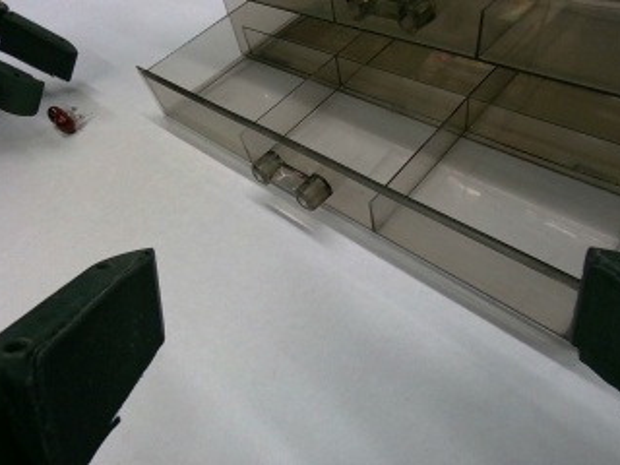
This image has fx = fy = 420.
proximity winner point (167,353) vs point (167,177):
point (167,353)
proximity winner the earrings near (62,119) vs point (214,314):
point (214,314)
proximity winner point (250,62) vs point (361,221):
point (361,221)
